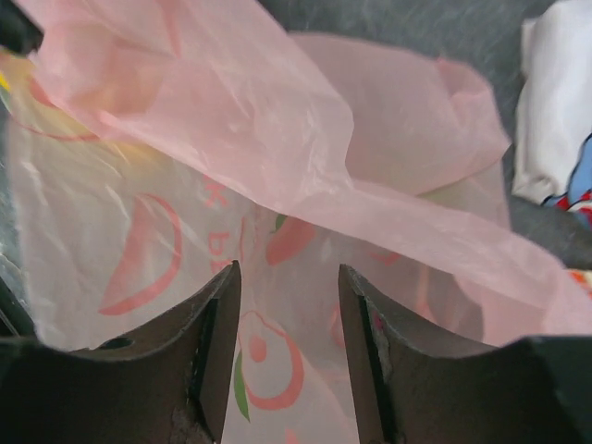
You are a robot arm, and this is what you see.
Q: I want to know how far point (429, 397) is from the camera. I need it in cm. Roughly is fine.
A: 5 centimetres
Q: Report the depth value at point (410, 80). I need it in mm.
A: 244 millimetres
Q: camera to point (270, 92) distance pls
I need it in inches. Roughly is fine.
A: 6 inches
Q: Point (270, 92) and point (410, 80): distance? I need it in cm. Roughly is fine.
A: 13 centimetres
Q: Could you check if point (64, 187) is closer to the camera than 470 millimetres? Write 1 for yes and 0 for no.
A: 1
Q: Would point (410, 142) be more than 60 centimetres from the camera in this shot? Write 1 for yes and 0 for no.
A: 0
